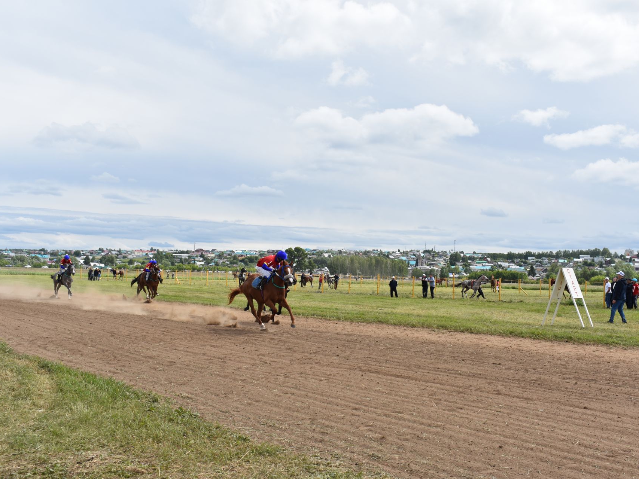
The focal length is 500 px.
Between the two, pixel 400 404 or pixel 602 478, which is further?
pixel 400 404

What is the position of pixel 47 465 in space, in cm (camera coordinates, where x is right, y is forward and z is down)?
(-277, 516, 231)

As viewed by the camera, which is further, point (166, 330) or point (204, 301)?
point (204, 301)

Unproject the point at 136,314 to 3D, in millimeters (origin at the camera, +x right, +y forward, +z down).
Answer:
(-7388, 20328, 3022)

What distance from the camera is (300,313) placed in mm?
21415

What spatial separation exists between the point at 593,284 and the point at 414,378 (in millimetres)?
63031

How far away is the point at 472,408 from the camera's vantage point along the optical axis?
7.63 m

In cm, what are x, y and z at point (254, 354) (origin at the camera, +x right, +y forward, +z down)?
(-150, 1167, 270)

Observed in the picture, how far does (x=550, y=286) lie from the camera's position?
3857 cm

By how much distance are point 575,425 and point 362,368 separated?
4402 mm

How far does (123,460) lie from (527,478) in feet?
14.2

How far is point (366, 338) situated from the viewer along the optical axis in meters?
14.3

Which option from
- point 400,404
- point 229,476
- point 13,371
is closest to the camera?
point 229,476

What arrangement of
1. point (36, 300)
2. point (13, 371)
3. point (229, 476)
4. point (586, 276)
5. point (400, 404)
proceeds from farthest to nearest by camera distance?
1. point (586, 276)
2. point (36, 300)
3. point (13, 371)
4. point (400, 404)
5. point (229, 476)

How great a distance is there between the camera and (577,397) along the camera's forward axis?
828 cm

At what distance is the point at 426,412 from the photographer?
24.4ft

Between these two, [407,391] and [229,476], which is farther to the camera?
[407,391]

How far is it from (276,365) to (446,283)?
47.6 metres

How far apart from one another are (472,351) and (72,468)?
9.70 meters

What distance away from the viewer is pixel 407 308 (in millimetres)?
24633

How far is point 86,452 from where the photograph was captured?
552cm

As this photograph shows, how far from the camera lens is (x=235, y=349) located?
12358mm

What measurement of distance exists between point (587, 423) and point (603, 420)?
0.35 m
